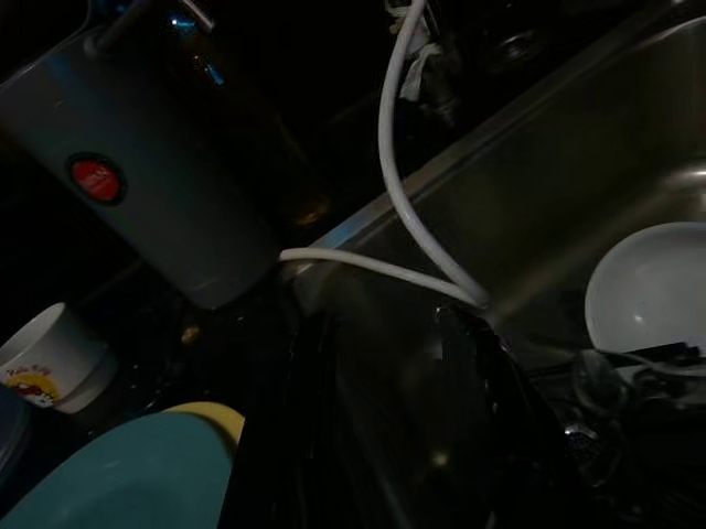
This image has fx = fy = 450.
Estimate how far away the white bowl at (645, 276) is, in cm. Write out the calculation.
Actual size: about 11.1 cm
Edges: (645, 229), (645, 347)
Apparent size = 347 - 229 = 118 px
Distance = focal length * actual size / apparent size = 450 * 11.1 / 118 = 42.3 cm
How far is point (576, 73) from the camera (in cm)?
45.9
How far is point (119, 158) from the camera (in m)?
0.337
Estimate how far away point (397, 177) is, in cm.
31.4
